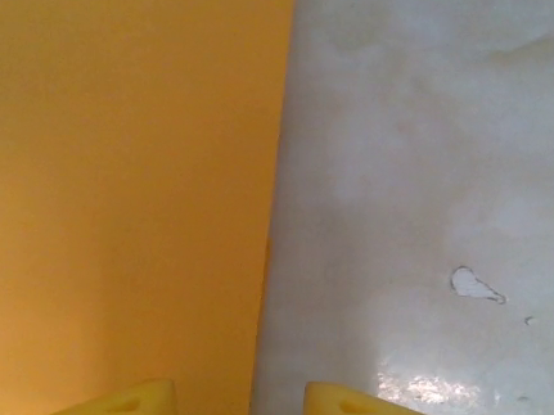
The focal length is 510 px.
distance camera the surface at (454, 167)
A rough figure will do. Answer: 10 cm
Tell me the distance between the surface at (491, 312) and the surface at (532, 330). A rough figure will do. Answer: 1 cm
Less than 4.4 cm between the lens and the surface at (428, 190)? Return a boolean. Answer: false
